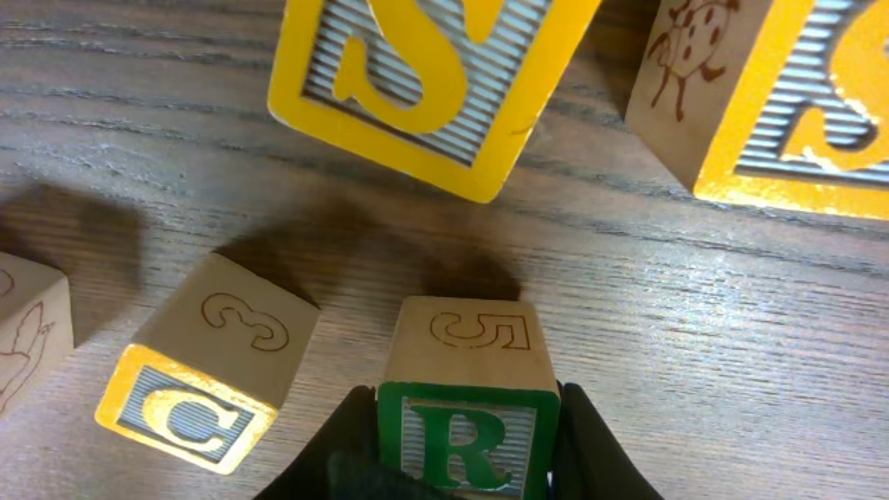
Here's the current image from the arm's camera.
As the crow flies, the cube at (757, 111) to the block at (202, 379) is 9.6cm.
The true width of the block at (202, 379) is 2.9cm.
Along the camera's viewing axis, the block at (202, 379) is 8.3cm out.
